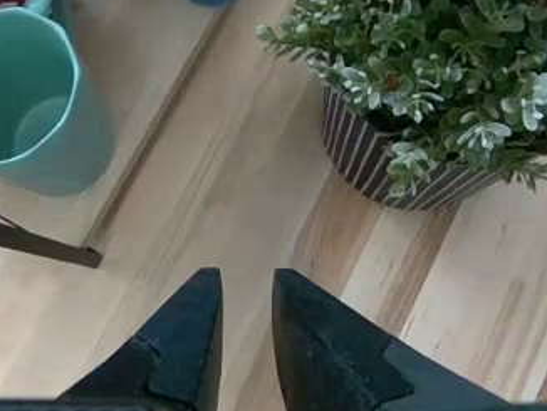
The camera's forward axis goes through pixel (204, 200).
Please determine the vector pointing from the gripper's fingertips to the teal-green mug, with components in inches along the camera axes (x right, y down, z forward).

(-5.3, -3.0, 9.4)

how far away is the potted plant from the gripper's fingertips in x, y and z? use inches and camera axes x right, y down, z forward, measuring from the fingertips.

(3.8, -3.1, 3.4)

